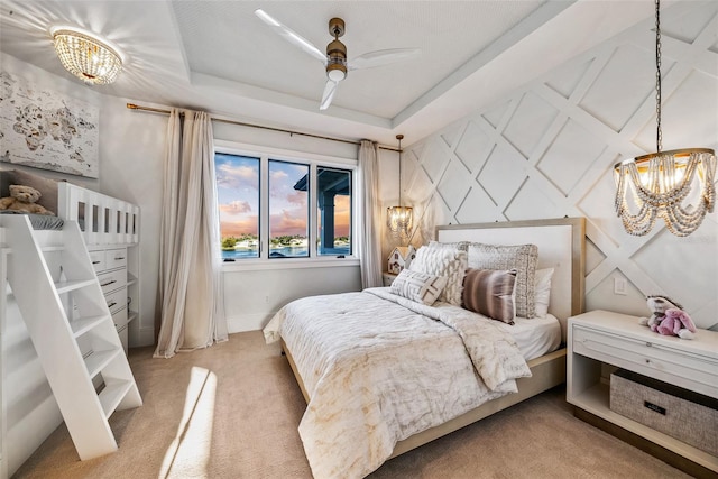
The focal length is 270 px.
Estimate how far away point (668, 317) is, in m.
1.464
